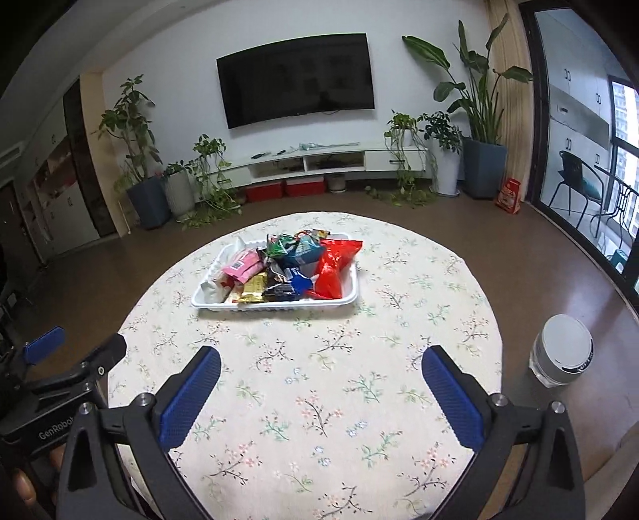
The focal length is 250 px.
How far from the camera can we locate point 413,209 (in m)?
1.657

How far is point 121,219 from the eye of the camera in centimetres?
209.3

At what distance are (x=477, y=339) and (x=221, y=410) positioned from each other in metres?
0.333

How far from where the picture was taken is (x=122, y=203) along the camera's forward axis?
201.3 cm

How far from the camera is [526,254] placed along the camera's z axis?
44.12 inches

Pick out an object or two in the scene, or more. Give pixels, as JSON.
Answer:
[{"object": "white cylinder", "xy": [563, 350]}]

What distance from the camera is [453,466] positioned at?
0.156 metres

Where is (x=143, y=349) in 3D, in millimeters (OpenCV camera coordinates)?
(-294, 118, 316)

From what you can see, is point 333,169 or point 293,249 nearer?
point 293,249

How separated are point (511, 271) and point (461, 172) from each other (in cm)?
118.2

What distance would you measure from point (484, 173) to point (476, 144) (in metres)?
0.261

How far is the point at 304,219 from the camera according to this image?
591 millimetres

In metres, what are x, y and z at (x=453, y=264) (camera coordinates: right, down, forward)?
(0.240, -0.024, 0.395)

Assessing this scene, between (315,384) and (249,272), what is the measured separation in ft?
0.672

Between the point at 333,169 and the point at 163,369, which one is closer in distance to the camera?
the point at 163,369

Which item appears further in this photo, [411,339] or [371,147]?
[371,147]

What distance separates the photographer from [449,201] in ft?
5.664

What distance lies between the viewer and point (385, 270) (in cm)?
41.0
